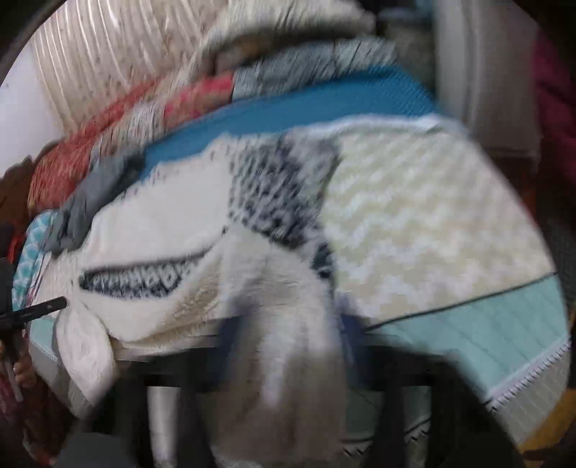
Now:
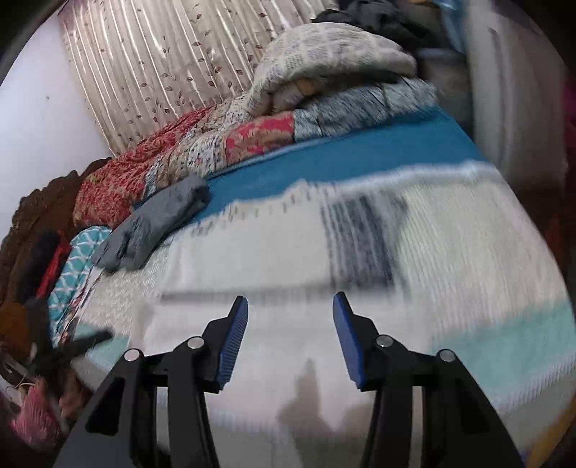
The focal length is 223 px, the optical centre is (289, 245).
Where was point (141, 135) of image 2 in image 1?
[93, 111]
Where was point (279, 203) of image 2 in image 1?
[199, 161]
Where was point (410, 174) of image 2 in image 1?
[350, 123]
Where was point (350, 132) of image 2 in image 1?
[293, 89]
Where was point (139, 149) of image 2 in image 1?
[89, 125]
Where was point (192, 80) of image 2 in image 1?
[144, 51]
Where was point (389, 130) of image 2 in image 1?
[336, 84]
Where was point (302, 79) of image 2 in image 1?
[246, 37]
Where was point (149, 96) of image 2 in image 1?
[102, 71]
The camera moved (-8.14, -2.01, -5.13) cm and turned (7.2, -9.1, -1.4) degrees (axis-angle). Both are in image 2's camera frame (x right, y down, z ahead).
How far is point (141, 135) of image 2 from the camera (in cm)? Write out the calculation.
Same point in image 1: (93, 111)
Lens distortion: too large to triangulate
Depth by eye ≈ 121.6 cm
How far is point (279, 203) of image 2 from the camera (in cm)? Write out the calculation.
Same point in image 1: (199, 161)
Lens distortion: too large to triangulate
Depth by eye ≈ 43.6 cm
